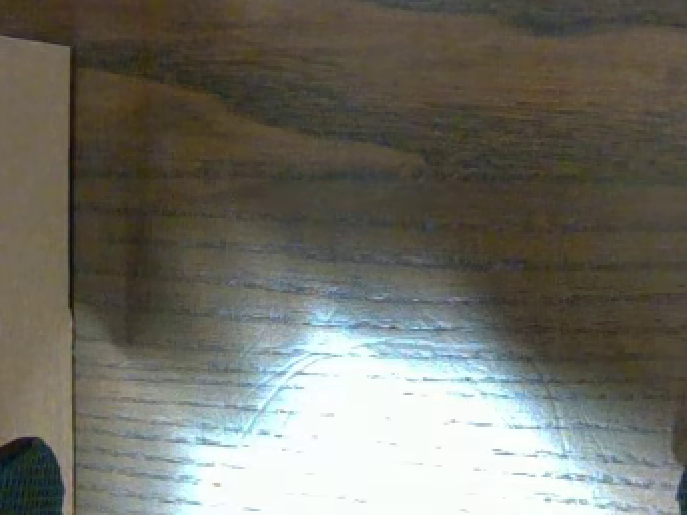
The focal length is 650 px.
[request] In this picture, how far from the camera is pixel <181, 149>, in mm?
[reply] It's roughly 111 mm from the lens.
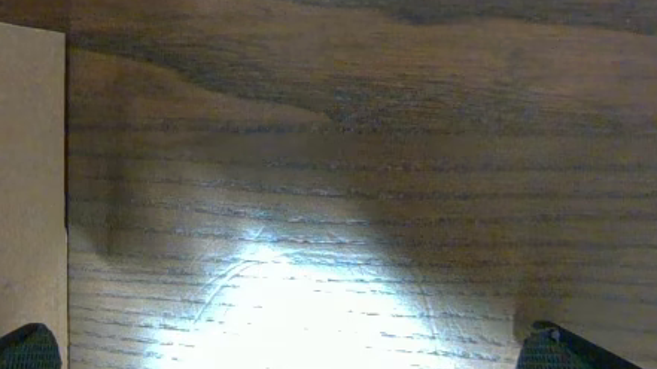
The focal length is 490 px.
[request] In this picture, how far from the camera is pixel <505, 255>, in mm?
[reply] It's roughly 106 mm from the lens.
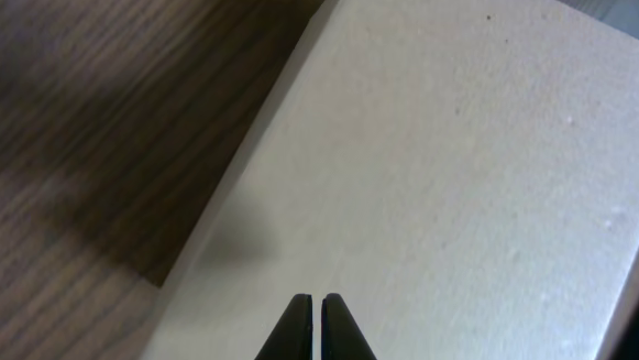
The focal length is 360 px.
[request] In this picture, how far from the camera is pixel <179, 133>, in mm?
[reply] It's roughly 209 mm from the lens.
